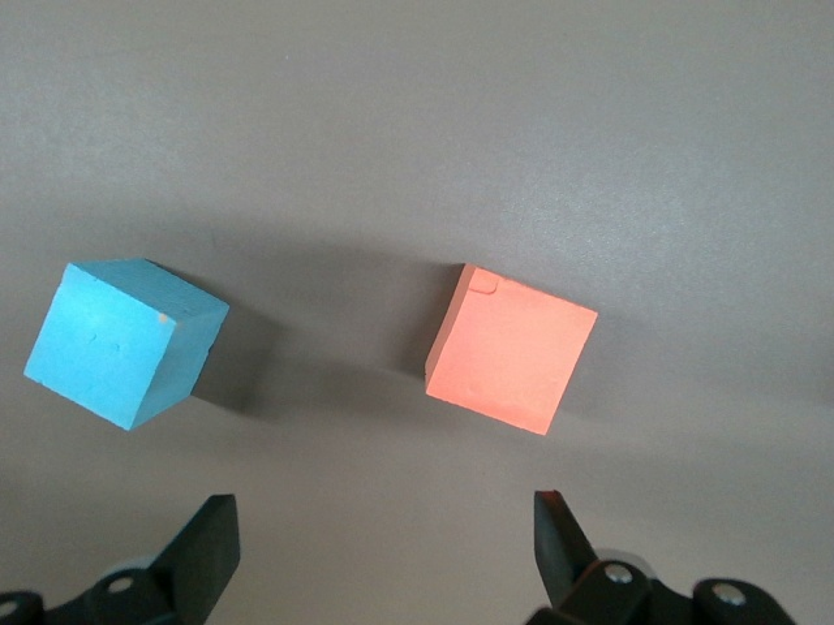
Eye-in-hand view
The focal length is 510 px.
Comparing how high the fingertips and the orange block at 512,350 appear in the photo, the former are lower.
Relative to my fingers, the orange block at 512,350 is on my right.
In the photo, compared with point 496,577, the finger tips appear higher.
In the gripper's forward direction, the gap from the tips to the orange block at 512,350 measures 6.6 centimeters.
